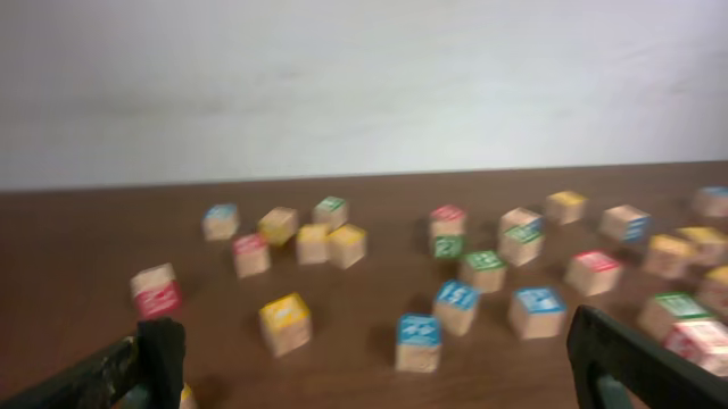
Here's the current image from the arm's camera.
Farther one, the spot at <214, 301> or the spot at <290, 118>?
spot at <290, 118>
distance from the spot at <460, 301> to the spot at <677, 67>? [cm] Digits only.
60.1
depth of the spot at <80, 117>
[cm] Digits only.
54.8
